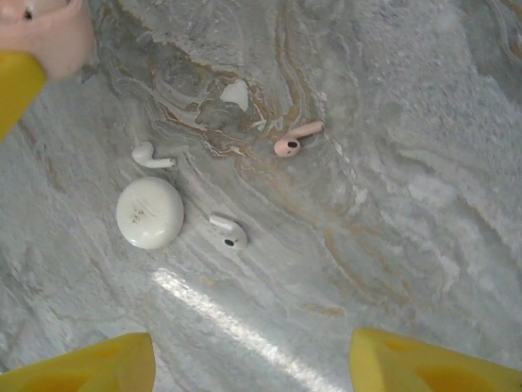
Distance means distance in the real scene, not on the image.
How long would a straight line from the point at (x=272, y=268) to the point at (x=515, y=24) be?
~18.7cm.

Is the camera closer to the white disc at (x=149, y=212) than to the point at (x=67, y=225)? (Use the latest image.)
Yep.

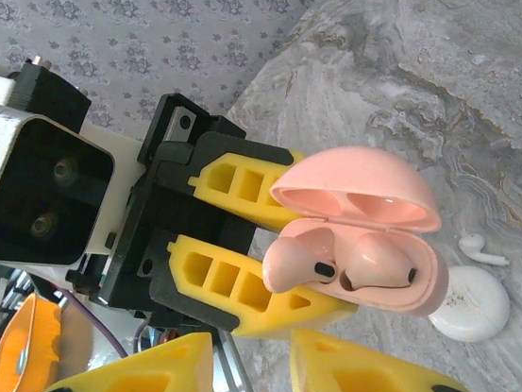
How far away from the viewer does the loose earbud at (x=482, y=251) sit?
~26.4cm.

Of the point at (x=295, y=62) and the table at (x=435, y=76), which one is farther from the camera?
The point at (x=295, y=62).

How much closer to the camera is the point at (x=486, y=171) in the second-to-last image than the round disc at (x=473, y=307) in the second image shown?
3.5cm.

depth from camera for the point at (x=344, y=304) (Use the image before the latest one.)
~21.8cm.

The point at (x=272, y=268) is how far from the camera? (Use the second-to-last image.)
~23.4cm.

